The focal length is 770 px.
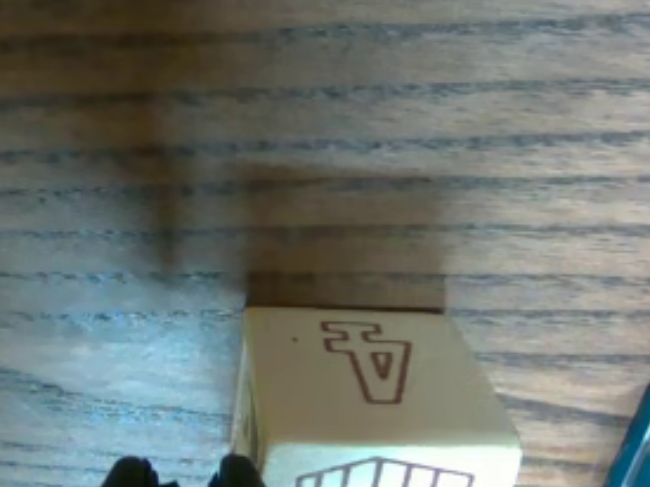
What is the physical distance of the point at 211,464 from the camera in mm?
128

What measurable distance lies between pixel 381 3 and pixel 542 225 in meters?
0.040

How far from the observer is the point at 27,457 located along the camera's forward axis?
4.81 inches

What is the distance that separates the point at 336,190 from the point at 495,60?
2.6 cm

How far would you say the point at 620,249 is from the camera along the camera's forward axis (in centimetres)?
12.0

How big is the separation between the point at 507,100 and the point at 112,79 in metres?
0.051

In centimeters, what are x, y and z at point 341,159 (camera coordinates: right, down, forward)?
(0.2, -1.1, 10.7)

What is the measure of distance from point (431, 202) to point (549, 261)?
0.067 feet

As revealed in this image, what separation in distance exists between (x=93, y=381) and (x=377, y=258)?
48 millimetres

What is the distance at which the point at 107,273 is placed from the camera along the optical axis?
109 mm

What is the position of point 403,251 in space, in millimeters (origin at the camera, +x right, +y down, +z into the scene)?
(10, 1, 115)

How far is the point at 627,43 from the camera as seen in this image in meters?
0.106

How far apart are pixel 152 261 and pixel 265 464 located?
0.035 meters

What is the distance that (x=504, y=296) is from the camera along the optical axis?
0.121 m

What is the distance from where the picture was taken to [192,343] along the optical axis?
0.382 ft

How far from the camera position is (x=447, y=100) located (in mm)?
105

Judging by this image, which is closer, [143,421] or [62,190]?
[62,190]

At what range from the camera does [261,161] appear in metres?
0.105

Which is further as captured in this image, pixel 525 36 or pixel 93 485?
pixel 93 485

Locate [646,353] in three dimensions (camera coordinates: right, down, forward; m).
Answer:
(0.048, 0.017, 0.130)
